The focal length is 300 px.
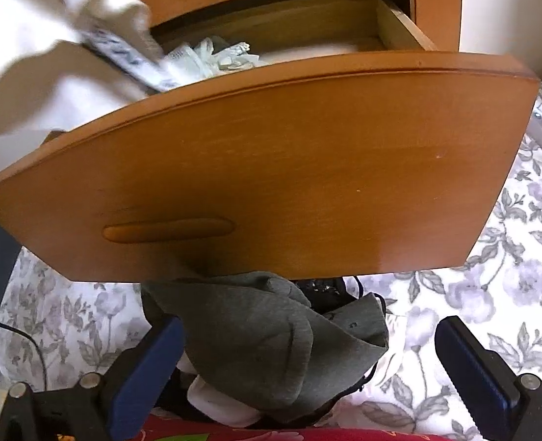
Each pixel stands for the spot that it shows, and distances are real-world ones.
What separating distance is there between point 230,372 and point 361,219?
4.82 inches

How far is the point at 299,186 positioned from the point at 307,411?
148mm

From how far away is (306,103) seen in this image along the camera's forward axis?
99mm

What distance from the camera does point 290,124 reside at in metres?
0.107

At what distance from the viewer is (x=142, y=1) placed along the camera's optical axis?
0.727 feet

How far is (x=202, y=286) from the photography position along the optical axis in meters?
0.176

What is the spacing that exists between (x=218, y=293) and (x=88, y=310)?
14.20 inches

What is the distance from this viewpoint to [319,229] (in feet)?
0.523

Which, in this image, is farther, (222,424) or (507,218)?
(507,218)

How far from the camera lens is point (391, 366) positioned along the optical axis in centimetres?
24.5

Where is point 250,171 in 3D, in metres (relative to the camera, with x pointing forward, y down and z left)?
(0.129, -0.021, 0.009)

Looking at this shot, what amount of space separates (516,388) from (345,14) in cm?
40.1

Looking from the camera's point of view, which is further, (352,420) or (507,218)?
(507,218)

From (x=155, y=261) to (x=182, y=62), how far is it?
0.716ft

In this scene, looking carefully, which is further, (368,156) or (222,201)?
(222,201)

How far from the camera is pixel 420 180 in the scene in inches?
4.78

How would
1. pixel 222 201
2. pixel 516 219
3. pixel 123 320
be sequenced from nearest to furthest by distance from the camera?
pixel 222 201
pixel 516 219
pixel 123 320

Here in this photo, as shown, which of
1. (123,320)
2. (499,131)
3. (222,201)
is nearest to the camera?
(499,131)

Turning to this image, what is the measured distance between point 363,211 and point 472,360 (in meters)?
0.089

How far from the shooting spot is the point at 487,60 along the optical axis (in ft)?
0.249

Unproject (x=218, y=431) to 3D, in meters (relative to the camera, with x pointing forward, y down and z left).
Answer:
(0.139, 0.119, 0.034)

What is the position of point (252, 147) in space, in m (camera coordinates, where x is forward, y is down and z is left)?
(0.118, -0.029, 0.008)

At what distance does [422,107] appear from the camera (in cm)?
9.2
